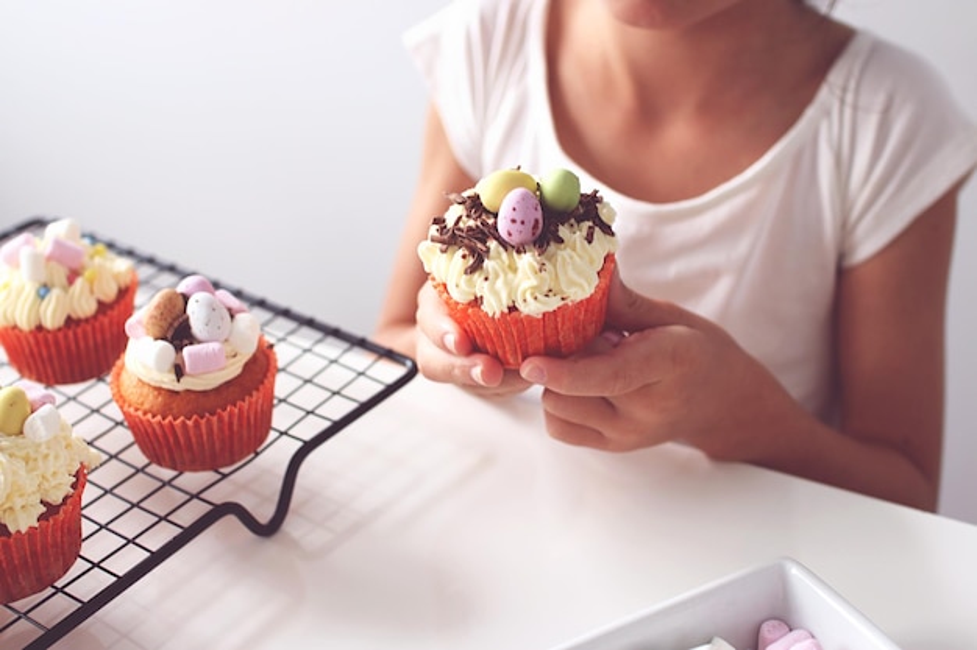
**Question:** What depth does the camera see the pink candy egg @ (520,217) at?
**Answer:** about 70.0 centimeters

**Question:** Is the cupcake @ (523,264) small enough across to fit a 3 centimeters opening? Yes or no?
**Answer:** no

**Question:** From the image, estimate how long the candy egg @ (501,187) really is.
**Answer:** about 2.2 centimeters

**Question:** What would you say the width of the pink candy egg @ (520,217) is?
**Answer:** about 1.8 centimeters

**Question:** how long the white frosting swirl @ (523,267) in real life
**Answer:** about 7.6 centimeters

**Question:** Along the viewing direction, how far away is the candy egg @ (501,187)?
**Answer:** about 70.9 centimeters

